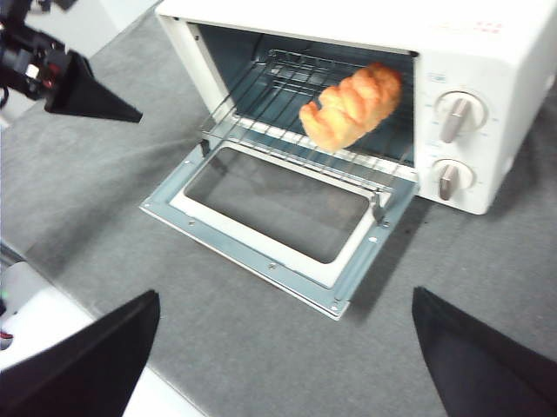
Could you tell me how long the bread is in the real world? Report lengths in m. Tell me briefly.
Looks like 0.104 m.
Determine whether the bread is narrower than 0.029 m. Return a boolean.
false
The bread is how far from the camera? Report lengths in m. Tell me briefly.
0.374 m from the camera.
